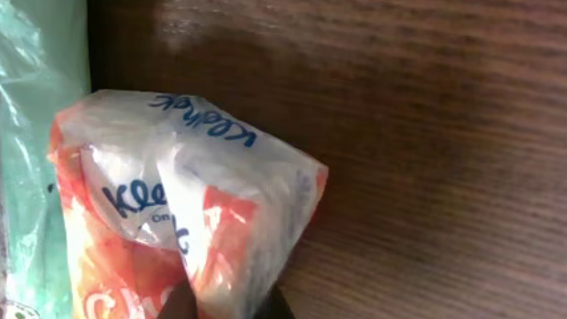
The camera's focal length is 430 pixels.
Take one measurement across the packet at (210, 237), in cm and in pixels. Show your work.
Real size ≈ 4.3 cm
Edges: (68, 237), (298, 237)
Size in pixels = 298 − 68 = 230 px
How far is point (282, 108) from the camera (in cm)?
8.3
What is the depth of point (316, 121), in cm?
8.0
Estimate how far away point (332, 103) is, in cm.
7.7
